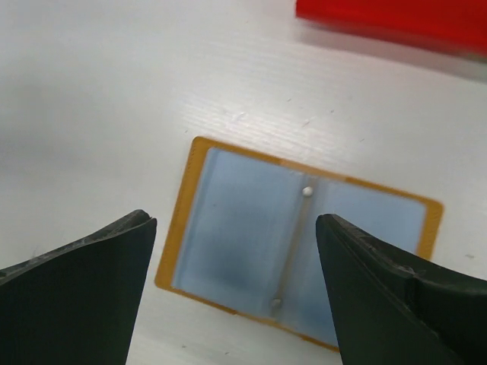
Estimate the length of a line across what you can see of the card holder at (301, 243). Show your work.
Physical size: about 10.2 cm
Edges: (277, 326), (319, 170)
Size in pixels = sqrt((319 - 277)^2 + (326 - 170)^2) = 162 px
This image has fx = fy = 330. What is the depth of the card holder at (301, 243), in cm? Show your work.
Depth = focal length * physical size / size in pixels = 330 * 10.2 / 162 = 20.8 cm
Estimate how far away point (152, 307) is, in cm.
22.0
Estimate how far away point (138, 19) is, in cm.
23.3
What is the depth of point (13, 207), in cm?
24.1
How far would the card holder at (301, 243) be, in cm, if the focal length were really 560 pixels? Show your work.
Depth = focal length * physical size / size in pixels = 560 * 10.2 / 162 = 35.3 cm
